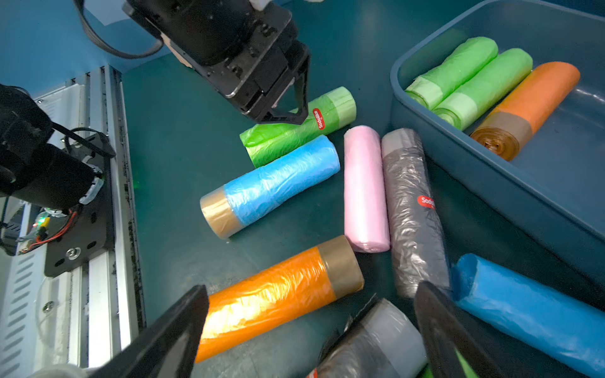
- Which direction, right or left, is a sideways-moving arm going if it passes over the blue roll at 486,285 before the pink roll at 366,223?
= left
- Towing the green roll at 269,140 and the blue roll at 486,285 away from the lens together, is the blue roll at 486,285 the trailing one?
= yes
- Which way, left or right in the image, would the blue roll at 486,285 be shoved if the orange roll at 316,277 were pushed straight into it?
= right
